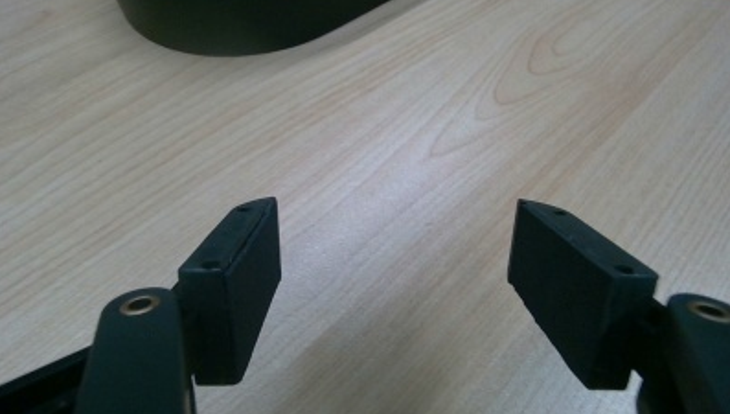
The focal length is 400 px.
**Checking: how far is the surface at 149,48 from my camera right now (mm)?**
204 mm

**The surface at 241,276: more than 40 mm from the lens or not? Write 1 for yes and 0 for no.**
1

**From the camera's point of view, how much farther is the surface at 54,48 than the surface at 480,389 (mm)?**
87 mm

**Checking: how far is the surface at 74,245 from my camera right now (mm)?**
140 mm

**distance camera the surface at 431,219
Measure in mm.**
148 mm

**depth of the surface at 585,197
Measure in mm.**
154 mm

**From the surface at 480,389, how far is the surface at 54,48 (mm)?**
254 mm

